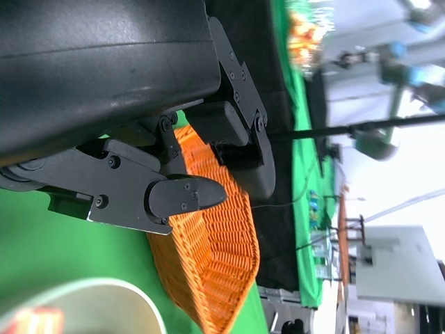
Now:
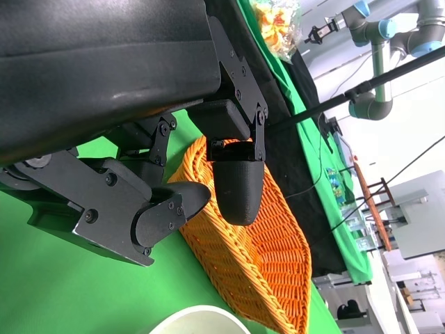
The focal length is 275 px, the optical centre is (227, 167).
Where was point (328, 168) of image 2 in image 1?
[312, 191]
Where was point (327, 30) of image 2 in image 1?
[356, 58]
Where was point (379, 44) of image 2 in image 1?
[401, 88]
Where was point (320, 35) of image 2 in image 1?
[347, 61]
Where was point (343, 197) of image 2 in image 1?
[317, 222]
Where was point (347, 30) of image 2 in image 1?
[378, 65]
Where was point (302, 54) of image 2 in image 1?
[324, 74]
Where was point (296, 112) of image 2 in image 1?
[297, 129]
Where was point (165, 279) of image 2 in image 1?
[108, 247]
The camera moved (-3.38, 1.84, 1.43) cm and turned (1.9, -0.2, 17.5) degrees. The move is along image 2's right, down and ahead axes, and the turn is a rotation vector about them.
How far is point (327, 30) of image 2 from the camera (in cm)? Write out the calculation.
Match in image 1: (356, 58)
Lens distortion: small
Corrected for the turn = (356, 58) rotated by (-1.9, 0.2, -17.5) degrees = (318, 35)
Parallax in x = 318 - 327 = -9 px, too small to triangulate
Estimated depth ≈ 120.6 cm
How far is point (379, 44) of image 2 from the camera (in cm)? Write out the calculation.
Match in image 1: (401, 88)
Lens distortion: small
Corrected for the turn = (401, 88) rotated by (-1.9, 0.2, -17.5) degrees = (370, 49)
Parallax in x = 370 - 379 = -9 px, too small to triangulate
Estimated depth ≈ 116.1 cm
